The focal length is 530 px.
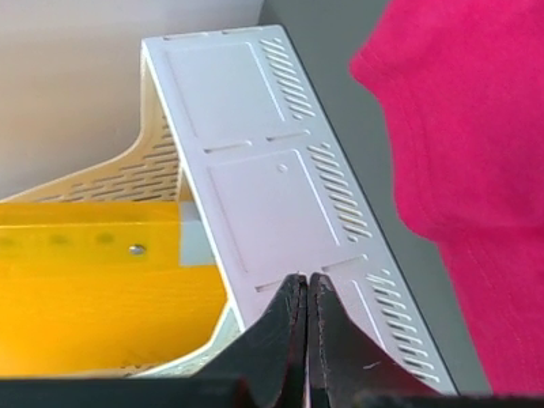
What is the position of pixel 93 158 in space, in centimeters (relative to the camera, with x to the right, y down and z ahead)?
(-14.7, -3.7, 44.7)

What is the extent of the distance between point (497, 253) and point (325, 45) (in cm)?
15.6

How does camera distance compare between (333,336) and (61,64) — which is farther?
(61,64)

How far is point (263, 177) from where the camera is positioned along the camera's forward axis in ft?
0.94

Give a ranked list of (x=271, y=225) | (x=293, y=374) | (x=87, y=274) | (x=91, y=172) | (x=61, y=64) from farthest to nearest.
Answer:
(x=91, y=172) > (x=61, y=64) > (x=87, y=274) > (x=271, y=225) > (x=293, y=374)

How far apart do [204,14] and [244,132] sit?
0.11 meters

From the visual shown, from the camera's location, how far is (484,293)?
21.4 cm

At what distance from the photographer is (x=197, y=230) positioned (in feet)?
0.92

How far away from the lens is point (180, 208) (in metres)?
0.28

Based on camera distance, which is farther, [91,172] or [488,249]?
[91,172]

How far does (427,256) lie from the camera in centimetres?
25.2

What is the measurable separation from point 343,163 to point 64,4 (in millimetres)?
187

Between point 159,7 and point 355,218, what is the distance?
0.18 m

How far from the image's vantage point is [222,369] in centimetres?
8.1

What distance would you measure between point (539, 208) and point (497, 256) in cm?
3.3

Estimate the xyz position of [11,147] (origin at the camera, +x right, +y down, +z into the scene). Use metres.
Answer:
(-0.192, -0.041, 0.405)

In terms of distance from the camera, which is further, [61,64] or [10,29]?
[61,64]

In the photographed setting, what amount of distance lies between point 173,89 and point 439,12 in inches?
6.15

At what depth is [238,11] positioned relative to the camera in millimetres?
365

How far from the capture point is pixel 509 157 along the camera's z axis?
185 millimetres

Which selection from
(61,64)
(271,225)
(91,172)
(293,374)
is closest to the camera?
(293,374)

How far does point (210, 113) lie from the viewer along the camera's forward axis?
0.30 metres

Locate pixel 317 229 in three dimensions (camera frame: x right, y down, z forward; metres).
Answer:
(0.024, 0.013, 0.278)
